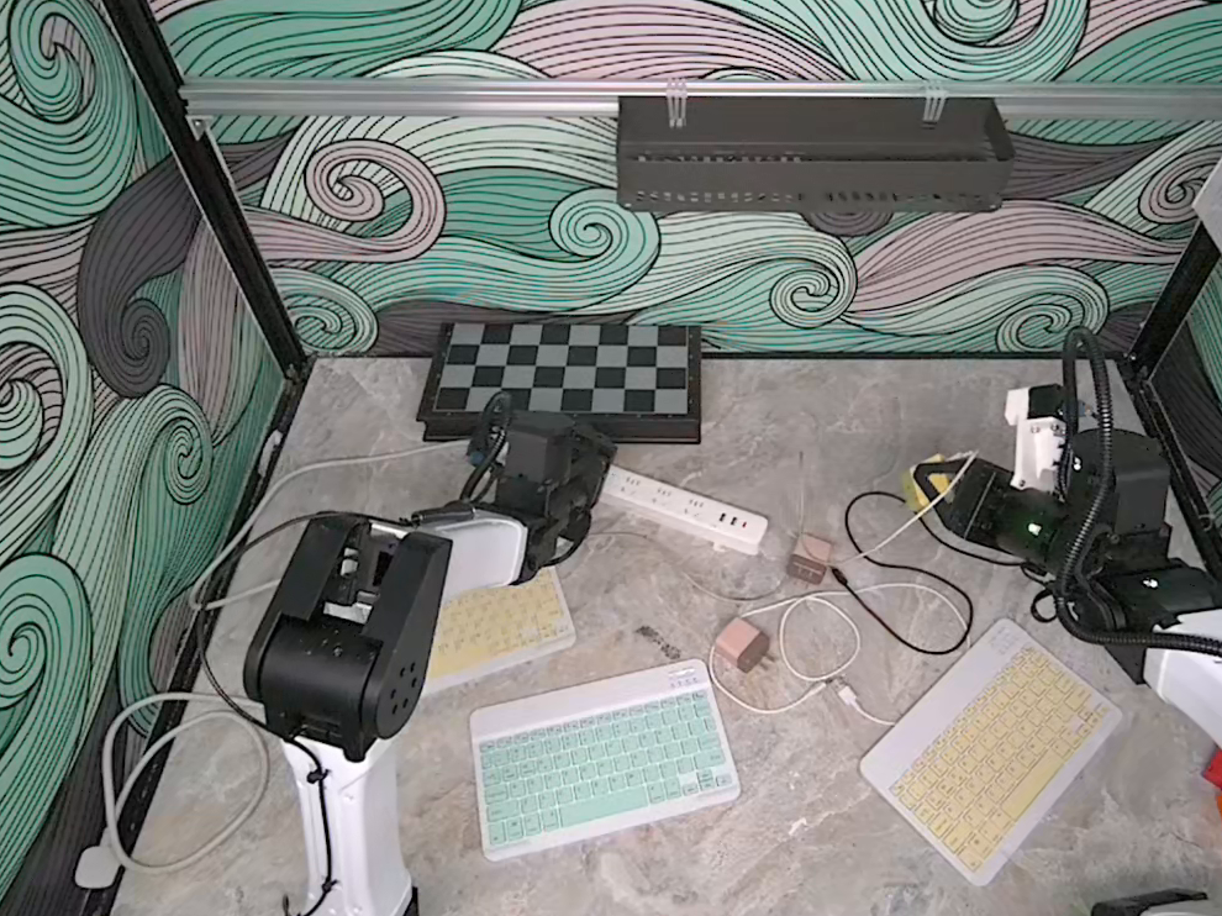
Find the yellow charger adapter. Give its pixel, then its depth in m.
(915, 500), 0.825 m
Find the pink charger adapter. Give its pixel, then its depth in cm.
(742, 643), 94.3 cm
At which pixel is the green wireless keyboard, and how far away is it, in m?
(584, 761), 0.880 m
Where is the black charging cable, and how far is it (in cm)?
(868, 493), 108.6 cm
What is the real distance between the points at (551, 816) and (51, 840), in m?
0.443
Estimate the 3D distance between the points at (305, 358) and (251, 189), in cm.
26.8
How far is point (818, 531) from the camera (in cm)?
105.1
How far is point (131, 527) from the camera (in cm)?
92.4
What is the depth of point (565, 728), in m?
0.904
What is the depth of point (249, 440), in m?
1.183
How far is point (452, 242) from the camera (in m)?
1.143
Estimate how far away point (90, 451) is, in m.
0.858
